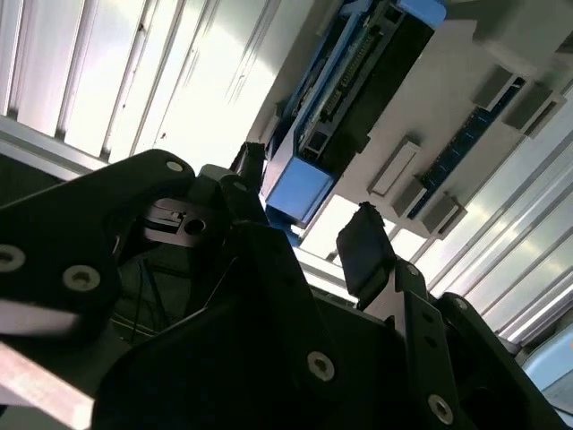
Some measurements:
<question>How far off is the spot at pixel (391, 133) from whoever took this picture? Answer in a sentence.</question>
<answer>From the lens, the spot at pixel (391, 133) is about 0.297 meters away.</answer>
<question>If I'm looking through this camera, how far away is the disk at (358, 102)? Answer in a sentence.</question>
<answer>Judging by eye, the disk at (358, 102) is 0.143 meters from the camera.</answer>
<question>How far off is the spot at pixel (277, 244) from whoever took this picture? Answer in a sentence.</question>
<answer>The camera sees the spot at pixel (277, 244) at a depth of 0.089 meters.</answer>
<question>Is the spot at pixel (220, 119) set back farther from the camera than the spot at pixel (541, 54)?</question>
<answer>Yes</answer>
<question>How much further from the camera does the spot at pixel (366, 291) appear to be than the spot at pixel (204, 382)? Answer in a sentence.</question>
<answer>The front-to-back separation from the spot at pixel (204, 382) back to the spot at pixel (366, 291) is 0.065 meters.</answer>
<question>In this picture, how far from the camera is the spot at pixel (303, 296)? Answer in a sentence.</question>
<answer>Judging by eye, the spot at pixel (303, 296) is 0.077 meters from the camera.</answer>
